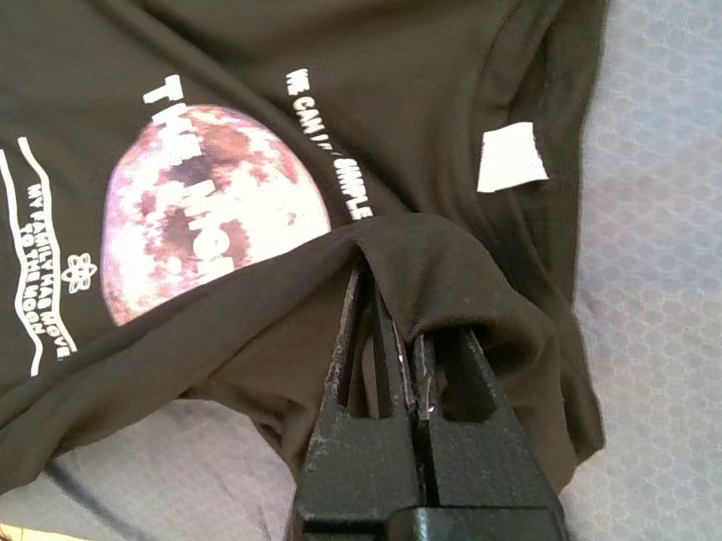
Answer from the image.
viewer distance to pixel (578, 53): 0.189 m
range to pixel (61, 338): 0.275 m
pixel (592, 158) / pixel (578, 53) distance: 0.041 m
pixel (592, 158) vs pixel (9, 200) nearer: pixel (592, 158)
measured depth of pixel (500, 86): 0.199 m
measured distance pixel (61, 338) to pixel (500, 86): 0.269 m
